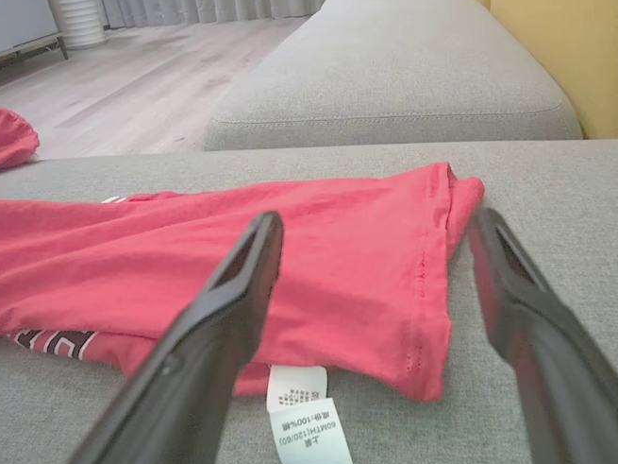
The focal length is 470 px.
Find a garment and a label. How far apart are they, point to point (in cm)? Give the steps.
Garment: pixel (69, 278), depth ≈ 23.2 cm
Label: pixel (308, 429), depth ≈ 17.6 cm
Offset across the image ≈ 13.6 cm
Depth offset = 23.2 - 17.6 = 5.6 cm
Total distance = √(offset across the image² + depth offset²) = √(13.6² + 5.6²) = 14.7 cm
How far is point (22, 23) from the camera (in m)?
2.49
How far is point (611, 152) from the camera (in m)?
0.41
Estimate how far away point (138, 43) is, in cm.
311.5
